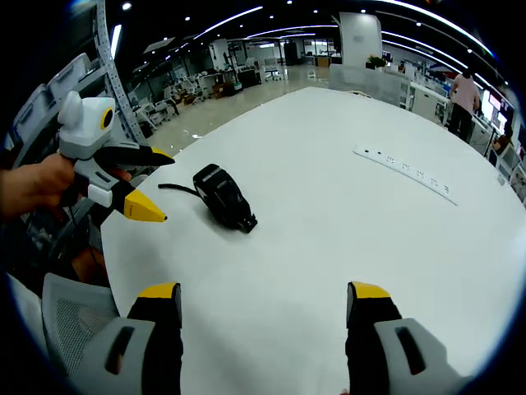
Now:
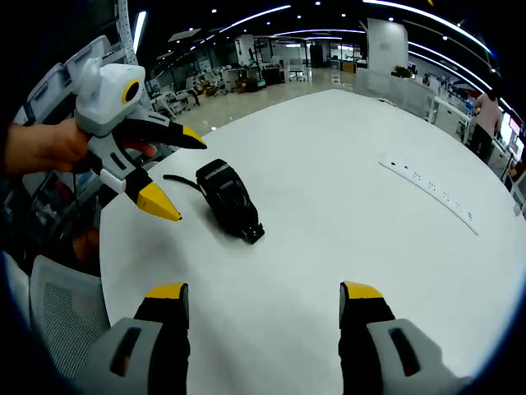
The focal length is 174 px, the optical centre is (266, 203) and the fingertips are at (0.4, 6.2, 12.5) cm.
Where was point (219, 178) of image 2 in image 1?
[214, 180]
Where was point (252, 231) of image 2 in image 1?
[247, 222]
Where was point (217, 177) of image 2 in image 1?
[213, 179]
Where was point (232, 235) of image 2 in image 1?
[230, 228]
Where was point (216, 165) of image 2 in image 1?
[210, 169]
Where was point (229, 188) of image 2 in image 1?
[225, 187]
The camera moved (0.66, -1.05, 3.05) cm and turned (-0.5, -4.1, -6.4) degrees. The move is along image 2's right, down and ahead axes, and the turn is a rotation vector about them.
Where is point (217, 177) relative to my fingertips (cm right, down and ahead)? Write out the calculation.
In image 1: (213, 179)
Lens distortion: small
Without the rotation = (213, 179) rotated by (0.5, 4.1, 6.4) degrees = (229, 173)
Shift in x = 229 - 217 = 12 px
Pixels from centre = 229 - 266 = -37 px
Depth = (focal length * move right - pixels from centre * move ahead) / shift = (174 * 0.66 - (-37) * 3.05) / 12 = (114.84 - (-112.85)) / 12 = 227.69 / 12 = 19.0 cm
Right of the camera ~ -5.5 cm
Down from the camera ~ -2.9 cm
Offset = (right, down, depth) - fingertips = (-5.5, -2.9, 19.0) - (0.4, 6.2, 12.5) = (-5.9, -9.1, 6.5) cm
Between the fingers? no
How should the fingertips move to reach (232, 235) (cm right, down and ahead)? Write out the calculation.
In image 1: (230, 228)
Lens distortion: too large to triangulate
Depth ~ 23.1 cm
Right of the camera ~ -4.6 cm
Down from the camera ~ 4.4 cm
Offset = (right, down, depth) - fingertips = (-4.6, 4.4, 23.1) - (0.4, 6.2, 12.5) = (-5.0, -1.8, 10.6) cm
Between the fingers? no
